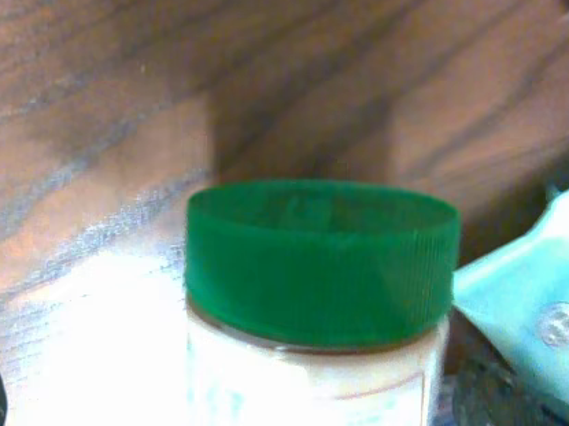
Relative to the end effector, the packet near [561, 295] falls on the right.
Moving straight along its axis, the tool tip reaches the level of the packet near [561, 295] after 0.05 meters.
